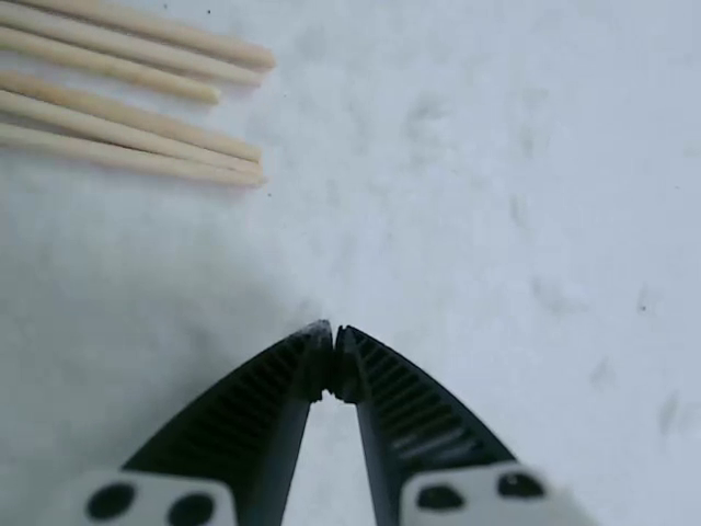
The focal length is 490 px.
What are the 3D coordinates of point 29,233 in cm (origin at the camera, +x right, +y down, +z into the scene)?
(-8.4, -0.7, 12.5)

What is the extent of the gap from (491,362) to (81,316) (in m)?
0.122

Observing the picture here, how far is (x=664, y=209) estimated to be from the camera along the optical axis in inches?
7.83

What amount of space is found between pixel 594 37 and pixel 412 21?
0.263 ft

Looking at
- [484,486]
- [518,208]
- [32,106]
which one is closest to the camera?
[484,486]

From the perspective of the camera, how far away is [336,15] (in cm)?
16.1

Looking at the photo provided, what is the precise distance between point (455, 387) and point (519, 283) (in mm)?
43

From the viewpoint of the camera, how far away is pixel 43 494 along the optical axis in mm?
119

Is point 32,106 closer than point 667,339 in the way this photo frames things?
Yes

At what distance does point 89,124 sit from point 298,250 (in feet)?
0.212

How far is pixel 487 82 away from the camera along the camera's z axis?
17.7 centimetres

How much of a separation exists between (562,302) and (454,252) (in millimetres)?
46

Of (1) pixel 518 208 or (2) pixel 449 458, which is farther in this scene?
(1) pixel 518 208

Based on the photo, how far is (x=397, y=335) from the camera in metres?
0.155

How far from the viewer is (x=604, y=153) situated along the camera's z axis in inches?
7.56

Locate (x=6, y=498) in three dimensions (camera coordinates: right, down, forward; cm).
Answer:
(-8.4, 5.6, 11.6)

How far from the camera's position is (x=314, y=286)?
0.147 m

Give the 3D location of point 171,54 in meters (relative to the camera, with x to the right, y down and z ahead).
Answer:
(-0.054, -0.059, 0.141)

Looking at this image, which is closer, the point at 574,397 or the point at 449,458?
the point at 449,458

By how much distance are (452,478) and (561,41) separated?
0.581ft

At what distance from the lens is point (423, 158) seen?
165mm

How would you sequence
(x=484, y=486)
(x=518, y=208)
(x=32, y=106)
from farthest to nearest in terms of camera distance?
(x=518, y=208) > (x=32, y=106) > (x=484, y=486)

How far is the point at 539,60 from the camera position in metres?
0.187
